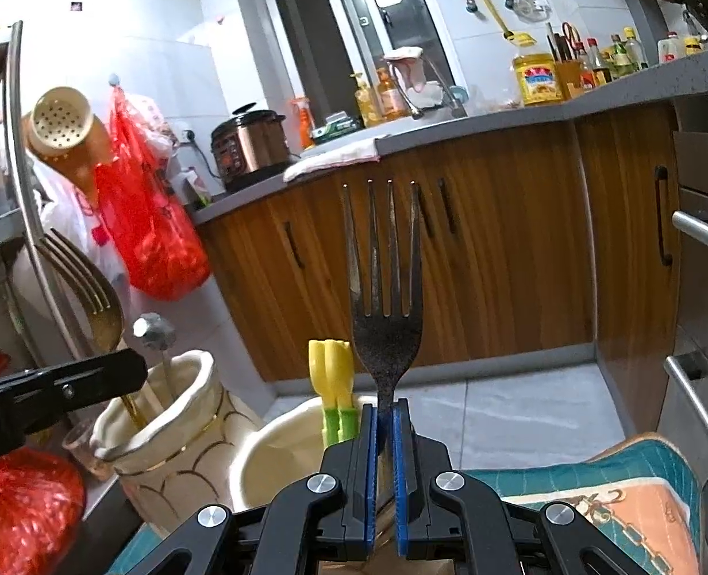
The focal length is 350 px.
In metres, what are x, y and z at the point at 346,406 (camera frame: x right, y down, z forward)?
(-0.004, 0.052, 0.151)

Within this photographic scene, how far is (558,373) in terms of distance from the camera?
0.957 metres

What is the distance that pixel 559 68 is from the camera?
0.907m

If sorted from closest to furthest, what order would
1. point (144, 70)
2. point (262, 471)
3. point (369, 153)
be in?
point (262, 471), point (369, 153), point (144, 70)

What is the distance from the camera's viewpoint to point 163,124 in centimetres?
90.3

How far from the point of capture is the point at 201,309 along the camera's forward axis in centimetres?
113.6

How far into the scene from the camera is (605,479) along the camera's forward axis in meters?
0.161

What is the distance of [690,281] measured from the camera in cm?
31.9

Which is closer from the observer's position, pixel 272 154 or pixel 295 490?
pixel 295 490

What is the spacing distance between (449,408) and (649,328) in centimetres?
66.8

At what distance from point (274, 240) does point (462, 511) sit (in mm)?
1074

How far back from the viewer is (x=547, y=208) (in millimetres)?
809

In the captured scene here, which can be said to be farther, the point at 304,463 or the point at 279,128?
the point at 279,128

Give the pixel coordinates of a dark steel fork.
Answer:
(389, 321)

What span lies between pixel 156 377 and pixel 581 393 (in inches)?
41.51

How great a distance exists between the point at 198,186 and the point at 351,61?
36.09 inches

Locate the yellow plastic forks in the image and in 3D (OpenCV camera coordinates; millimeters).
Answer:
(335, 384), at (-8, 42, 150)

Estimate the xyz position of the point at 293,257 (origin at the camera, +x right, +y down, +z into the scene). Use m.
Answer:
(-0.188, -0.094, 1.088)

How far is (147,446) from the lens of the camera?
0.114 metres
